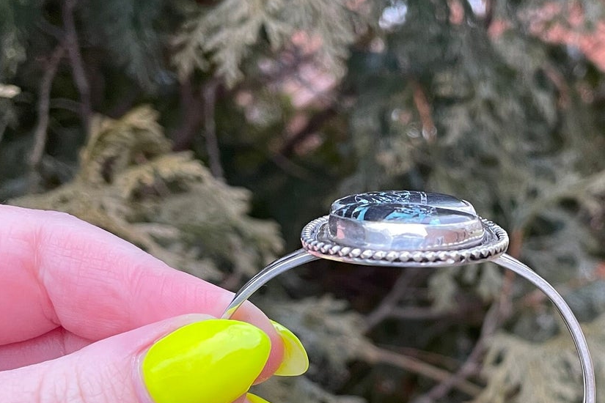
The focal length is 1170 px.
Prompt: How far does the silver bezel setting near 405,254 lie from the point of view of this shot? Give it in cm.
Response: 18.6 cm

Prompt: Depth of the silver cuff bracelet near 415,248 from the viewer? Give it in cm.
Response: 18.8 cm

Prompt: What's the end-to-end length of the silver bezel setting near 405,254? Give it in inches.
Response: 1.3 in

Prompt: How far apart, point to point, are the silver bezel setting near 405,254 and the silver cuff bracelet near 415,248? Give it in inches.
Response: 0.1 in

